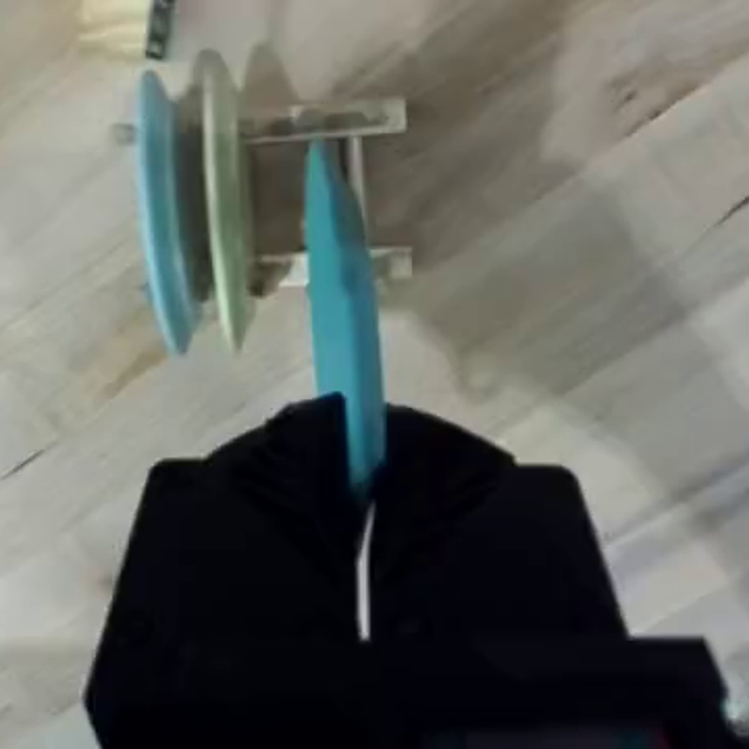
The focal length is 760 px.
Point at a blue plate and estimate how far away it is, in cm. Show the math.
Location: (175, 308)
Edge pixels: (146, 71), (179, 352)
Size in the image = √((179 - 146)² + (352 - 71)²) = 283 px
True size ≈ 10.6 cm
Depth = focal length × true size / size in the image = 760 × 10.6 / 283 = 28.5 cm
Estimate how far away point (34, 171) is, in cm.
37.6
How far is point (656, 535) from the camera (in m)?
0.41
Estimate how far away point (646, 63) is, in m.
0.35
